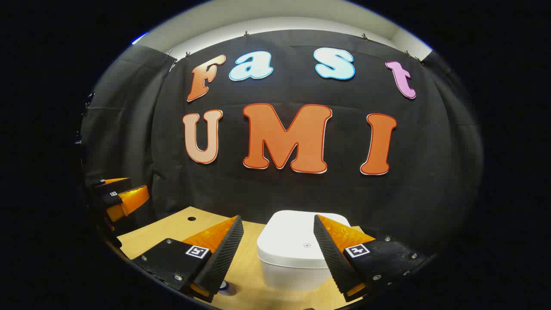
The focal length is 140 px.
[INFO] the desk at (172, 230) distance to camera (cm): 45.7
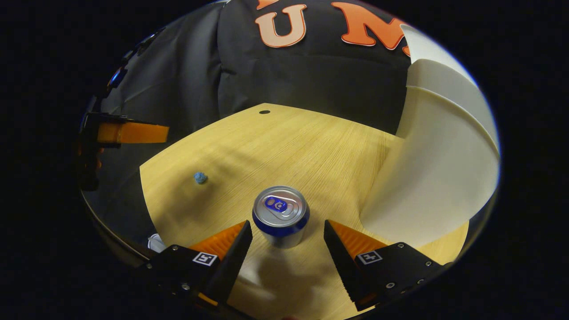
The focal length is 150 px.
[INFO] the table at (311, 146) distance to camera (cm): 39.8
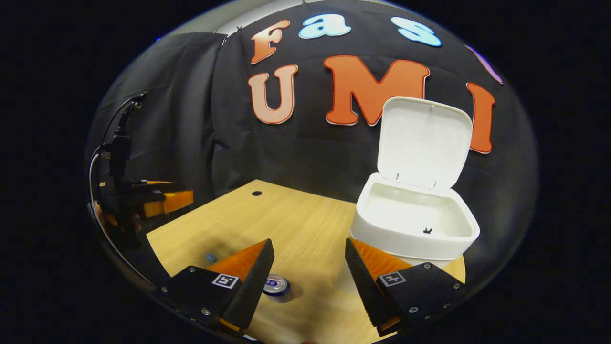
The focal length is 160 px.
[INFO] pixel (334, 281) distance to camera (cm): 29.4
